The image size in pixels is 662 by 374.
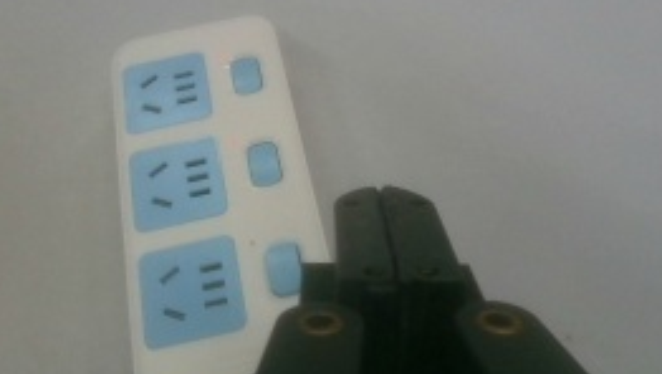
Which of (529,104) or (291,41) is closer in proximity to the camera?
(529,104)

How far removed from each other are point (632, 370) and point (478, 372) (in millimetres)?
167

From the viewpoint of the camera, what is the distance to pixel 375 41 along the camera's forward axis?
0.870 ft

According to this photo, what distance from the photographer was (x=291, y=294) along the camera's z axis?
0.183 m

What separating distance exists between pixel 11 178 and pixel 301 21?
15.2cm

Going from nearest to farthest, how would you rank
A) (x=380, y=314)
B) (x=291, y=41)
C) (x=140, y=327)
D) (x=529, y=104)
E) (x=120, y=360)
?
(x=380, y=314), (x=140, y=327), (x=120, y=360), (x=529, y=104), (x=291, y=41)

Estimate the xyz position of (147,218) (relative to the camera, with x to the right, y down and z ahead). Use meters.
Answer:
(-0.066, 0.011, 0.197)

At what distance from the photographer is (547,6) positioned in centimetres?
27.1

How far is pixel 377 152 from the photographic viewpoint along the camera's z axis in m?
0.239

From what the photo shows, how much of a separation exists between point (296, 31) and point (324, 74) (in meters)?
0.029

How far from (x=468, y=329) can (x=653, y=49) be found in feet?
0.801

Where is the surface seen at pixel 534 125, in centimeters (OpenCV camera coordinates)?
(9.0, -2.7, 24.2)

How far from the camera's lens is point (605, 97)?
0.247 metres

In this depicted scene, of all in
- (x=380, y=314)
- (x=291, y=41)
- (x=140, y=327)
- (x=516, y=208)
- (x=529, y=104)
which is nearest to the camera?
(x=380, y=314)

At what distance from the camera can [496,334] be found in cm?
7.0

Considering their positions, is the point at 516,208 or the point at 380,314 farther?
the point at 516,208

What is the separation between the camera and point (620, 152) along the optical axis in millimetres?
235

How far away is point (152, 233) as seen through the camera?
194 millimetres

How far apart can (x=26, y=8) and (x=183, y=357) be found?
0.697 feet

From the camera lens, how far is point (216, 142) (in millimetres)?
210

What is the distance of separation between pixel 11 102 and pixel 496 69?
0.228m

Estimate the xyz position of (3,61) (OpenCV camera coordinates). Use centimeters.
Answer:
(-16.0, -6.1, 26.8)

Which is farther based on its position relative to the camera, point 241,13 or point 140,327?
point 241,13
